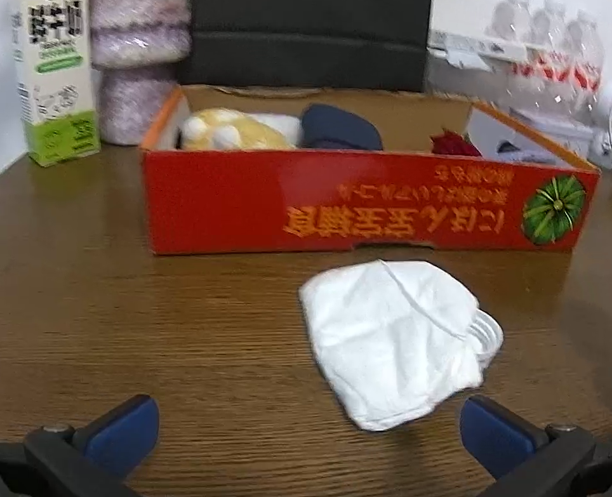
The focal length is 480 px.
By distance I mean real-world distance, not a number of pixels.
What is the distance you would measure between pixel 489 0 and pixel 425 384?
0.592 m

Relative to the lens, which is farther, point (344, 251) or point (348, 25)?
point (348, 25)

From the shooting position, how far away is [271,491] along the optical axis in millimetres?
159

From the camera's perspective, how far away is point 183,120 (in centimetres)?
42.0

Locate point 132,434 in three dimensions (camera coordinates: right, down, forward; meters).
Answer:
(-0.047, 0.049, 0.115)

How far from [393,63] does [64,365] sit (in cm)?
44.2

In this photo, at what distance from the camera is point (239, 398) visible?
0.200 metres

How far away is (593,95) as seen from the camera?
0.584 metres

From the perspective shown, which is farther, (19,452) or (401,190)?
(401,190)

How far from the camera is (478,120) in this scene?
49.8 centimetres

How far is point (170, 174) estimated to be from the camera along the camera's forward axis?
0.271 metres

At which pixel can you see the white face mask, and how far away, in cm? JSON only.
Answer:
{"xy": [392, 332], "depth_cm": 21.1}

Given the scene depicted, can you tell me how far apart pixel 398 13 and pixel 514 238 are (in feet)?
0.944

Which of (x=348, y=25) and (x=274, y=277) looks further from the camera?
(x=348, y=25)

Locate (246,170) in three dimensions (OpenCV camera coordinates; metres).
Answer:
(-0.035, -0.046, 0.276)

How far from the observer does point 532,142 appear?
40.1 cm

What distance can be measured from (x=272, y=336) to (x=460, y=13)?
550mm

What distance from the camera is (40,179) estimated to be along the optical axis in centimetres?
42.3
